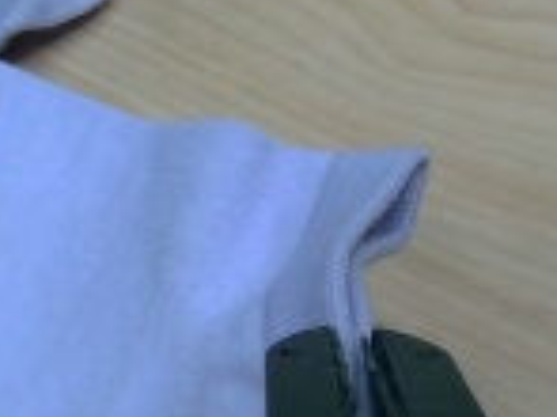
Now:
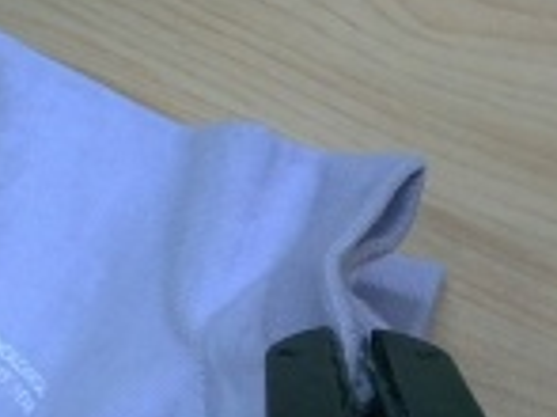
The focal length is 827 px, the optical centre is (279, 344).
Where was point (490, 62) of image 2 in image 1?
[465, 100]
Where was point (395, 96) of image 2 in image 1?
[368, 131]
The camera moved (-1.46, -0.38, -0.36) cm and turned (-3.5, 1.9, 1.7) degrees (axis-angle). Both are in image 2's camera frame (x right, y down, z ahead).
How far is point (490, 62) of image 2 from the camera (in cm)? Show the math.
Same point in image 1: (465, 100)
Lens distortion: small
With the camera's turn undone = (465, 100) rotated by (3.5, -1.9, -1.7) degrees = (432, 41)
Shift in x = 432 − 490 = -58 px
Pixels from centre = 432 − 279 = 153 px
Depth = (focal length × move right − pixels from centre × move ahead) ÷ shift = (827 × (-1.46) − 153 × (-0.36)) ÷ (-58) = (-1207.42 − (-55.08)) ÷ (-58) = -1152.34 ÷ (-58) = 19.9 cm
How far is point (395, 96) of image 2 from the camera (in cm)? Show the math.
Same point in image 1: (368, 131)
Lens distortion: small
With the camera's turn undone = (368, 131) rotated by (3.5, -1.9, -1.7) degrees = (334, 75)
Shift in x = 334 − 395 = -61 px
Pixels from centre = 334 − 279 = 55 px
Depth = (focal length × move right − pixels from centre × move ahead) ÷ shift = (827 × (-1.46) − 55 × (-0.36)) ÷ (-61) = (-1207.42 − (-19.8)) ÷ (-61) = -1187.62 ÷ (-61) = 19.5 cm
